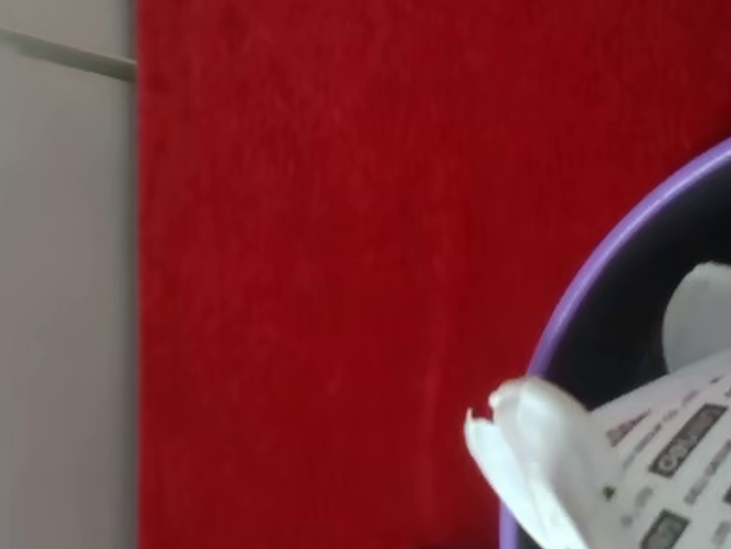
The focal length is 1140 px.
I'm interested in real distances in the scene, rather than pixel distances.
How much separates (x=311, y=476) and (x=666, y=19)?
134 millimetres

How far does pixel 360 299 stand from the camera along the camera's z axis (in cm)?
27.2

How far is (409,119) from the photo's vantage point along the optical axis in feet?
0.875

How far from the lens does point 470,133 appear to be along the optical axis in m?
0.257

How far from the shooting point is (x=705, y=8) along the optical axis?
0.227 m

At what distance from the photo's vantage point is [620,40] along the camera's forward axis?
237 mm

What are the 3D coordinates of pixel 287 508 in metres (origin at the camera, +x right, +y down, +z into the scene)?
(-0.019, 0.058, 0.285)

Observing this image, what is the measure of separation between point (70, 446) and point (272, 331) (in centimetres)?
7.5

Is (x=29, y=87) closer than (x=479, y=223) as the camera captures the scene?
No

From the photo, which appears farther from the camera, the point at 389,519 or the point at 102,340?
the point at 102,340

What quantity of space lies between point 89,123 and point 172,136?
3.3cm

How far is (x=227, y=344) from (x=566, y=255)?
0.100 m

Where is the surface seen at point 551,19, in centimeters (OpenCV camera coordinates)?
(4.0, -5.5, 24.6)

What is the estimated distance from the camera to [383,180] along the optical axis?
27.0 centimetres

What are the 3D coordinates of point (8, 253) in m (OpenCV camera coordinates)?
(-0.098, -0.006, 0.314)

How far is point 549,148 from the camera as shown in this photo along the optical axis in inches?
9.66

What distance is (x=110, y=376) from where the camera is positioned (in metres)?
0.331

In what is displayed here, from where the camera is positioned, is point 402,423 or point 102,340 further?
point 102,340

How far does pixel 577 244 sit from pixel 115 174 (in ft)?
0.506

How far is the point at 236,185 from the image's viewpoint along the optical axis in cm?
30.1
